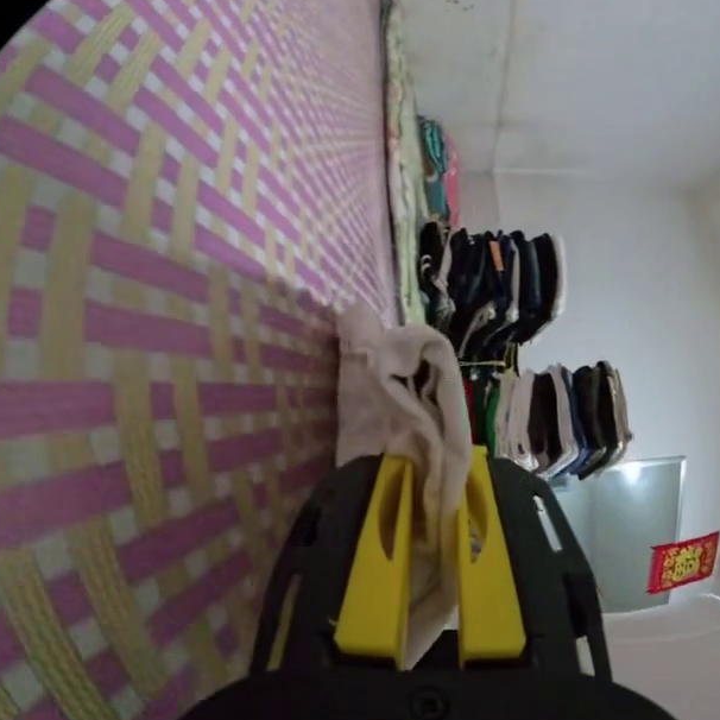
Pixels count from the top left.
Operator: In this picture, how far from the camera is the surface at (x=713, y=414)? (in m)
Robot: 1.316m
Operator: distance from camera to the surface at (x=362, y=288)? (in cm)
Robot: 44.9cm
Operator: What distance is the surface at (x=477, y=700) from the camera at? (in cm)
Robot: 3.2cm
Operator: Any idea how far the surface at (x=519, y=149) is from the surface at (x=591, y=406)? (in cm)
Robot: 181.3cm
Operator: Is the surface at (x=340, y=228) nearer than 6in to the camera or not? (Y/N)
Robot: N
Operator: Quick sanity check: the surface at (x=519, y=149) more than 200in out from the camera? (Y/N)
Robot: N
